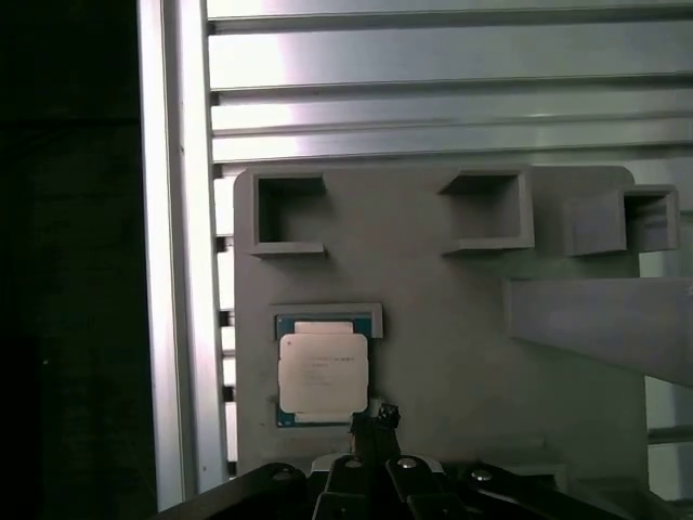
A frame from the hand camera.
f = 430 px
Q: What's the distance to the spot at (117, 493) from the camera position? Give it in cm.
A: 103.5 centimetres.
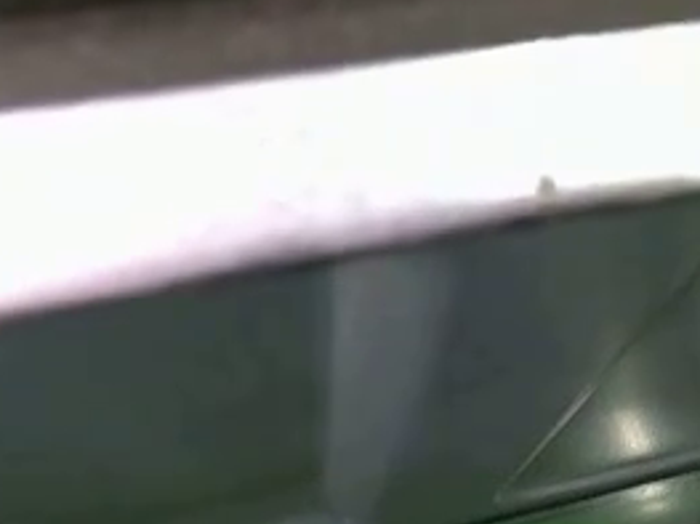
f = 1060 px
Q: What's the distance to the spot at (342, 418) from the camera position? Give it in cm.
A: 10.4 centimetres.
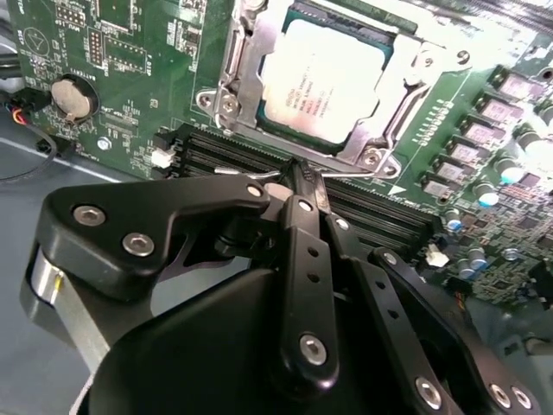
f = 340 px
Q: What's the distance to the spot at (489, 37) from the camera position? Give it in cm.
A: 12.4 centimetres.
